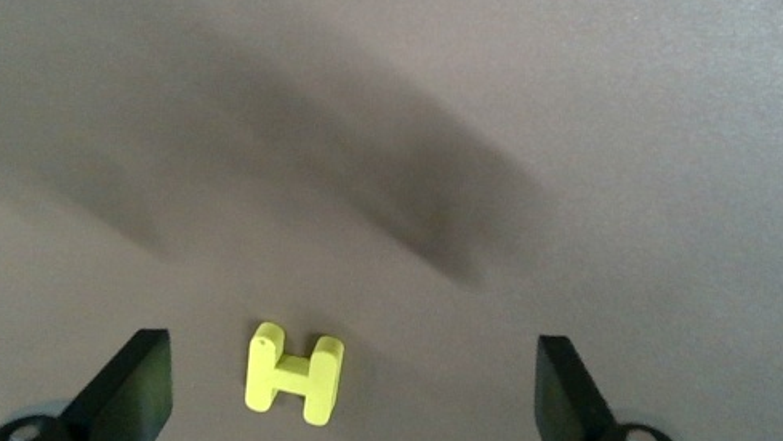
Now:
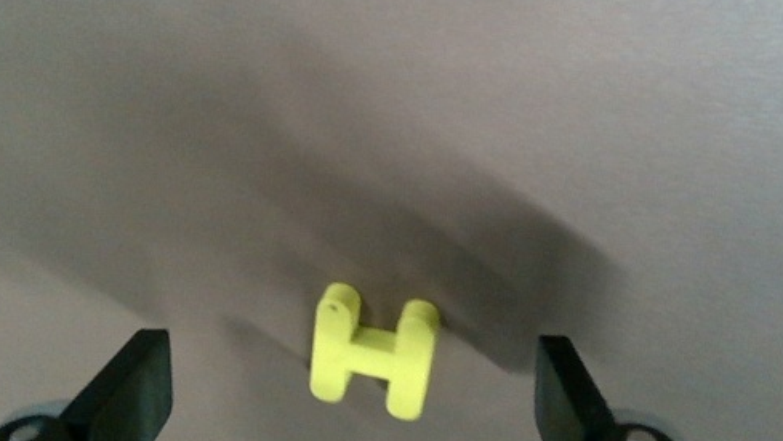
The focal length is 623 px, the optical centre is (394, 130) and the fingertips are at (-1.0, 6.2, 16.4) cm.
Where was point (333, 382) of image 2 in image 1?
[263, 397]
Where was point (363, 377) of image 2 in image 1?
[285, 393]
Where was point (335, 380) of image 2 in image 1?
[264, 396]
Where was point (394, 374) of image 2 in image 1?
[309, 391]
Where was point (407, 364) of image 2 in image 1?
[319, 383]
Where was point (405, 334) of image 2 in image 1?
[317, 361]
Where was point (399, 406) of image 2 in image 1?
[312, 415]
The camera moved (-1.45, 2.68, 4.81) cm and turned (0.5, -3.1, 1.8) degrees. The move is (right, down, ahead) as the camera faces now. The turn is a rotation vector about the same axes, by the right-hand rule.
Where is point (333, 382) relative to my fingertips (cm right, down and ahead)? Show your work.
Match in image 1: (263, 397)
Lens distortion: small, but the parallax is too slight for a reliable depth
Depth by eye ~ 15.7 cm
Right of the camera = (x - centre x) * depth / focal length = (333 - 394) * 15.7 / 623 = -1.5 cm
Down from the camera = (y - centre y) * depth / focal length = (382 - 130) * 15.7 / 623 = 6.4 cm
From the fingertips = (right, down, depth) - fingertips = (-1.5, 6.4, 15.7) - (-1.0, 6.2, 16.4) = (-0.5, 0.2, -0.7) cm
Between the fingers? yes
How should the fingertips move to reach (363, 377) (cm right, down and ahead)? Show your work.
Match in image 1: (285, 393)
Lens distortion: small
Corrected for the turn = (285, 393) rotated by (-0.5, 3.1, -1.8) degrees = (327, 400)
Shift in x = 327 - 363 = -36 px
Pixels from centre = 327 - 394 = -67 px
Depth = (focal length * move right - pixels from centre * move ahead) / shift = (623 * (-1.45) - (-67) * 4.81) / (-36) = (-903.35 - (-322.27)) / (-36) = -581.08 / (-36) = 16.1 cm
Right of the camera = (x - centre x) * depth / focal length = (363 - 394) * 16.1 / 623 = -0.8 cm
Down from the camera = (y - centre y) * depth / focal length = (377 - 130) * 16.1 / 623 = 6.4 cm
From the fingertips = (right, down, depth) - fingertips = (-0.8, 6.4, 16.1) - (-1.0, 6.2, 16.4) = (0.2, 0.2, -0.3) cm
Between the fingers? yes
